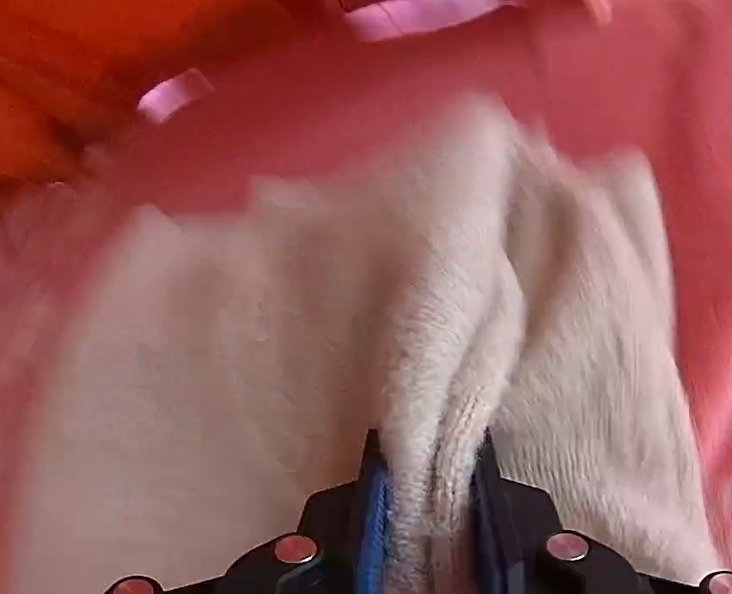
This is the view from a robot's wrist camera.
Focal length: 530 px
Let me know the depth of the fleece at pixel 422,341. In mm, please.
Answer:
Roughly 118 mm from the viewpoint.
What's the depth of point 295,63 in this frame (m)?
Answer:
0.449 m, roughly.
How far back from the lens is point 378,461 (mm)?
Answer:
107 mm, roughly.
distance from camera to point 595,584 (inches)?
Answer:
The depth is 2.5 in.
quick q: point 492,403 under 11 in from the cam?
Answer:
Yes
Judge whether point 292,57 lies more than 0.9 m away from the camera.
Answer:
No
